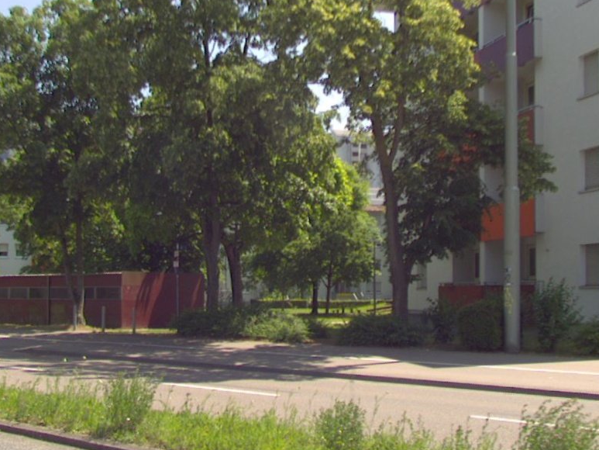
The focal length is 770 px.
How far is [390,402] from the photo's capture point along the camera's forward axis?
10973mm

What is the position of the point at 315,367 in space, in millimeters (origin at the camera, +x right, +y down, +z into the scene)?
(313, 2845, 15843)

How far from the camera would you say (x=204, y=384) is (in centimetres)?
1311

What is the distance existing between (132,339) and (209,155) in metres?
8.08

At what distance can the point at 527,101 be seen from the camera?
27.3m

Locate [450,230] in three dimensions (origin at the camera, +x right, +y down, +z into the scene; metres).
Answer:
(3.65, 0.14, 19.28)

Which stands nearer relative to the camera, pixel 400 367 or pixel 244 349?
pixel 400 367

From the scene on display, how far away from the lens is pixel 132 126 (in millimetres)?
23934

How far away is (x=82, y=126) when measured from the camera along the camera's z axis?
27870 millimetres

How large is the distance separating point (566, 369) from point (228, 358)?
732 centimetres

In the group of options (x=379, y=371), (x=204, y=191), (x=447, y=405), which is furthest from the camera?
(x=204, y=191)

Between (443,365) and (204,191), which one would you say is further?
(204,191)

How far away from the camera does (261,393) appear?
11785mm

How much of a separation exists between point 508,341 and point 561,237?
274 inches

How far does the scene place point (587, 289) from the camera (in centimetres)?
2249

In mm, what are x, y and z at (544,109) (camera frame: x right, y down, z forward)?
(7470, -3427, 24742)

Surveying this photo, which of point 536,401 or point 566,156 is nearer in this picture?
point 536,401

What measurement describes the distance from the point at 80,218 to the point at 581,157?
17.5 meters

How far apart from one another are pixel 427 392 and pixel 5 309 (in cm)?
2752

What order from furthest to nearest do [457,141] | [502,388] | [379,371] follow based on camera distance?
[457,141] → [379,371] → [502,388]

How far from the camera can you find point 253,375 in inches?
606

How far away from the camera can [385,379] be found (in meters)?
13.8

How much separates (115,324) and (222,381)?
697 inches
